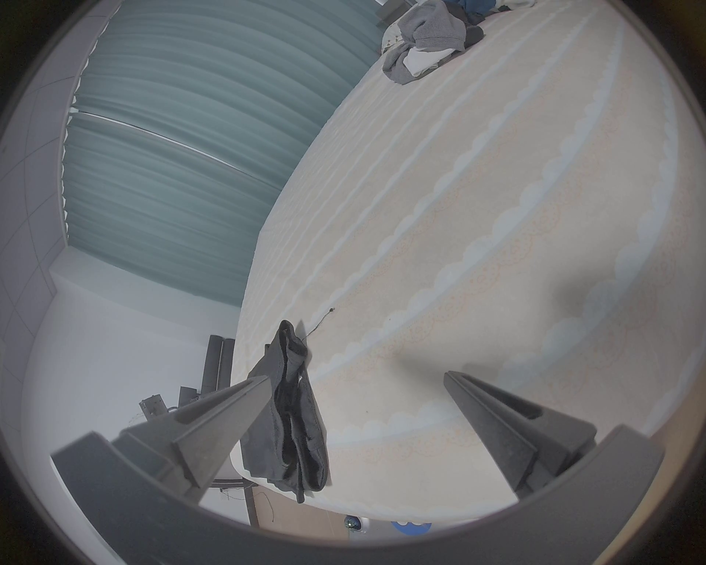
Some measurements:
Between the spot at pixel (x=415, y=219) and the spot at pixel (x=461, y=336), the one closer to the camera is the spot at pixel (x=461, y=336).
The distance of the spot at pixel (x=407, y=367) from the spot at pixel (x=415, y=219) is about 132 mm.
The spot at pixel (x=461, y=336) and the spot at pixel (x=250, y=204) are 1802 mm apart.
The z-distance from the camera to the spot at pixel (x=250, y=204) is 1465 mm.
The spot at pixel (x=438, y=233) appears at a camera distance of 148 mm.
